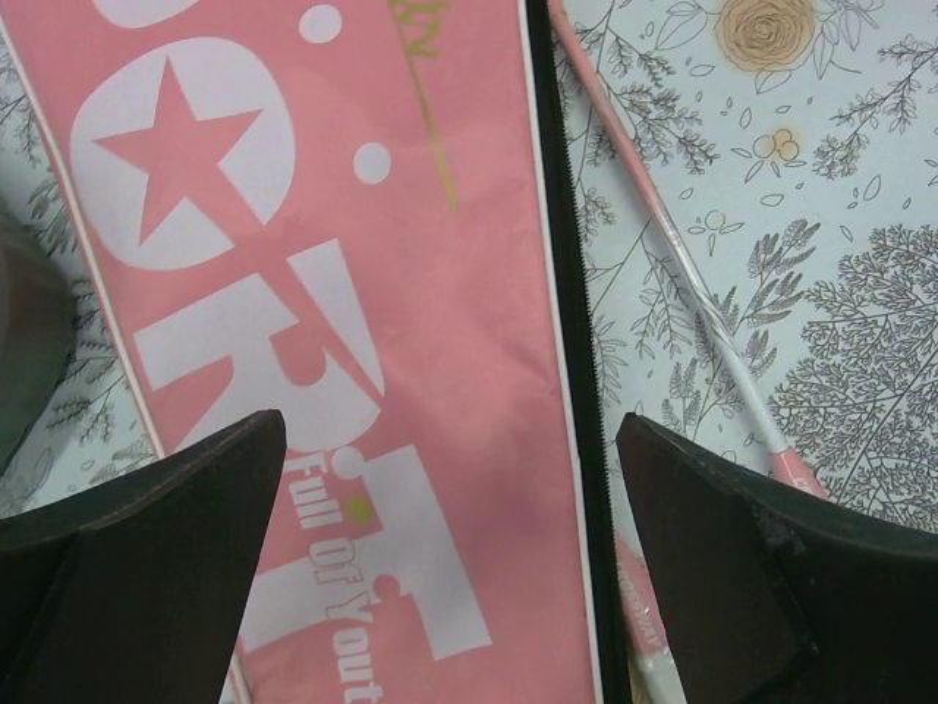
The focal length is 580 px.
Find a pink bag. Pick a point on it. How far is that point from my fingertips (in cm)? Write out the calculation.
Where the fingertips would meet: pixel (452, 427), depth ≈ 14.9 cm
Pink bag: pixel (320, 198), depth ≈ 23.0 cm
Forward = object depth − fingertip depth = 23.0 − 14.9 = 8.1 cm
Right of the fingertips ≈ -5.4 cm
Down from the fingertips ≈ -8.2 cm
Distance = √(forward² + right² + down²) = √(8.1² + (-5.4)² + (-8.2)²) = 12.7 cm
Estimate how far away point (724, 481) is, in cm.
9.8
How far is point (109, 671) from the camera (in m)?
0.08
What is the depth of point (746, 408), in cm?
23.0
